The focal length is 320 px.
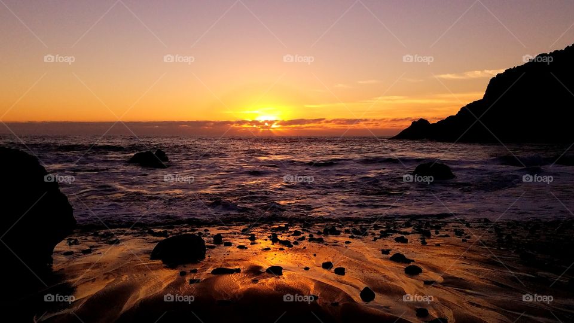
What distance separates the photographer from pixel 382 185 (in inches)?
755

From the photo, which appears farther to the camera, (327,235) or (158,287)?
(327,235)

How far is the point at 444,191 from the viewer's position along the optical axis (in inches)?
669

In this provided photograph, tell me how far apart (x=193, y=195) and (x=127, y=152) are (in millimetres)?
33458

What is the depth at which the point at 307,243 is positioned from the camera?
27.2 feet

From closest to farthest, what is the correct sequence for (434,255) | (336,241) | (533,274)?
(533,274) → (434,255) → (336,241)

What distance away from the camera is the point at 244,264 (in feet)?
20.9

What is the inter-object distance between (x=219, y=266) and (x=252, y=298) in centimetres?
170

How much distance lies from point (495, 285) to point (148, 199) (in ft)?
42.8

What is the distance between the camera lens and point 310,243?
27.4 ft

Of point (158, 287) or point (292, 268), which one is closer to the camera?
point (158, 287)

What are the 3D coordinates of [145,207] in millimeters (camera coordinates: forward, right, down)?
(12641, -5579, 1828)

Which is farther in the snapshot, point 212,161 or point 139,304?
point 212,161

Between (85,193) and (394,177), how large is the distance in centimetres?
1795

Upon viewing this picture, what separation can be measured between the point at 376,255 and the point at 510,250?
3219 mm

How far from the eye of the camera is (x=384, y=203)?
14.2 metres

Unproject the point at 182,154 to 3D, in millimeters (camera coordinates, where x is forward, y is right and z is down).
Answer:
(44000, -14410, -1026)

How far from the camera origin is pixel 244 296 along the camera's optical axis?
484 centimetres

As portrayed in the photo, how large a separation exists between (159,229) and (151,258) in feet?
10.8

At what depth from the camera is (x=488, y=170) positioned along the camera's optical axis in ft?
79.7

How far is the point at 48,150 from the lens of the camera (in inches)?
1715

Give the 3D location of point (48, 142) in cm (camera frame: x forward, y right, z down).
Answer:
(6341, -4727, -385)

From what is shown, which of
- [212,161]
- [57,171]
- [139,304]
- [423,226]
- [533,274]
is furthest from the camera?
[212,161]
